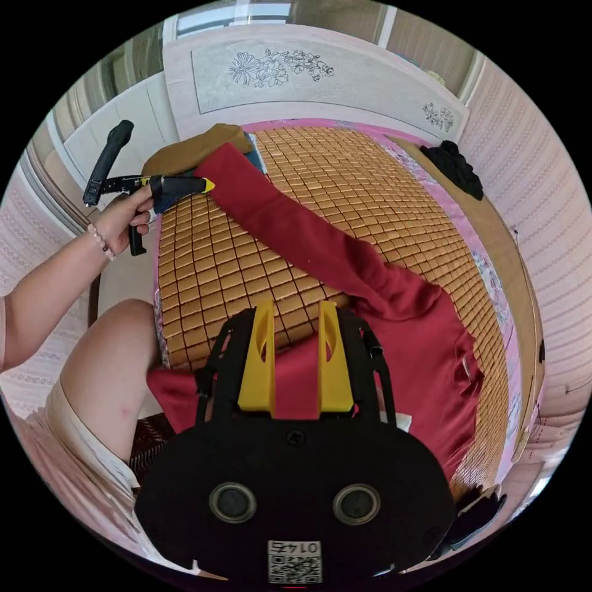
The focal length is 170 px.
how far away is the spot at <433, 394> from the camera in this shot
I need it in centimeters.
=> 25.5
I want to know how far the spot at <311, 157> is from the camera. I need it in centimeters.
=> 41.1
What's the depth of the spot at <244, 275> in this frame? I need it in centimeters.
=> 28.7
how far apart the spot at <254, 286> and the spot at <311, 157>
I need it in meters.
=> 0.440
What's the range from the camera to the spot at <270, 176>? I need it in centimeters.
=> 36.9
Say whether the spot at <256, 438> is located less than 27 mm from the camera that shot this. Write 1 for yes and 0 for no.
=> 0
